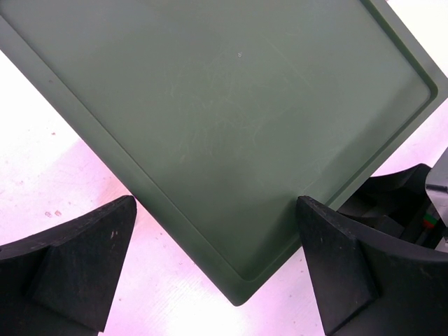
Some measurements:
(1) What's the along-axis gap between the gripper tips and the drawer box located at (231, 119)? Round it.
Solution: 3cm
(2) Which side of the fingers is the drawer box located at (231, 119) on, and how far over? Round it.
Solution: Right 1cm
